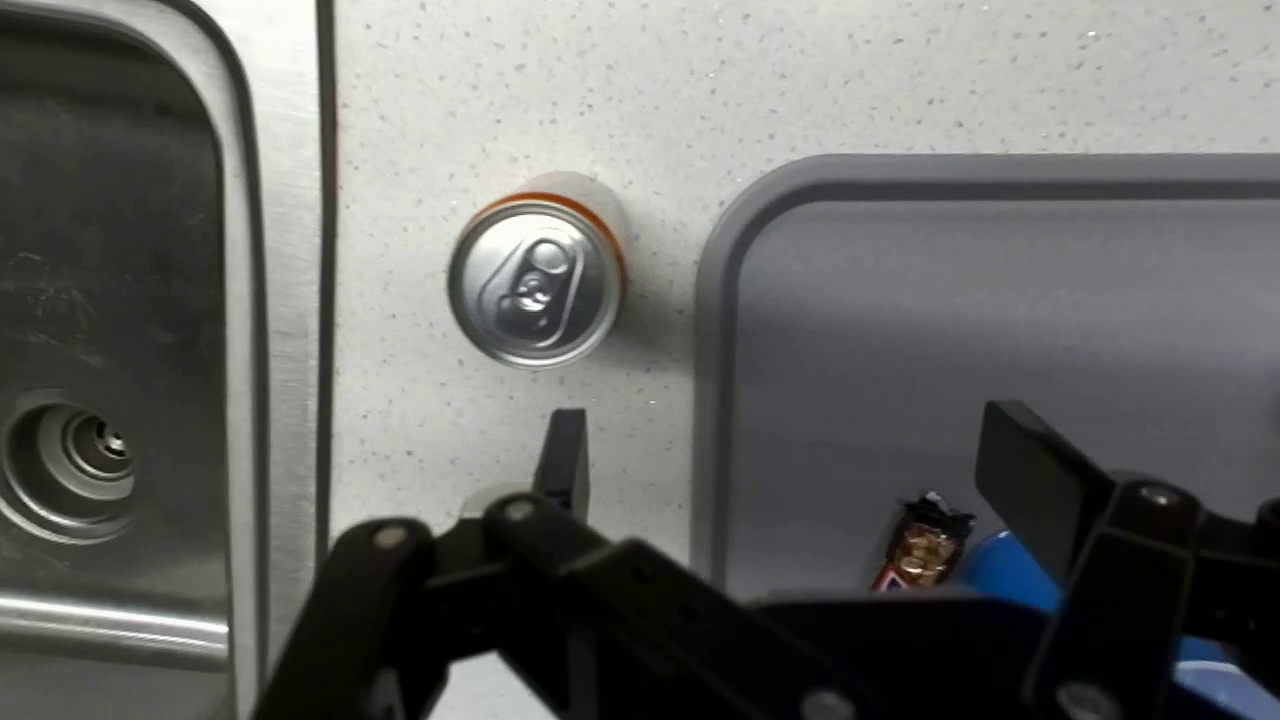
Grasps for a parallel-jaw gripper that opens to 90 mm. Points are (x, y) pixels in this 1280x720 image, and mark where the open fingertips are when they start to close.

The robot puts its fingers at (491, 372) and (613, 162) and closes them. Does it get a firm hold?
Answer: Yes

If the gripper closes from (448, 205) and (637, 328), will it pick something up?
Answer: Yes

